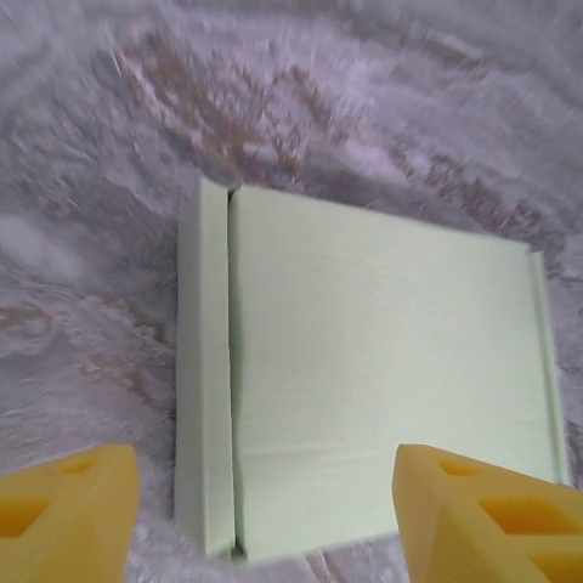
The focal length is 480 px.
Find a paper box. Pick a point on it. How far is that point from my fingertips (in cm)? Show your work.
Where the fingertips would meet: at (265, 471), depth ≈ 9.3 cm
Paper box: at (345, 333), depth ≈ 14.8 cm
Ahead = object depth - fingertip depth = 14.8 - 9.3 = 5.5 cm
Right of the fingertips ≈ 2.6 cm
Down from the fingertips ≈ -2.2 cm
Distance = √(ahead² + right² + down²) = √(5.5² + 2.6² + (-2.2)²) = 6.5 cm
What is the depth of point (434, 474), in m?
0.07
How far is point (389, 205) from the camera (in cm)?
22.8
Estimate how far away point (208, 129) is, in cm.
18.7
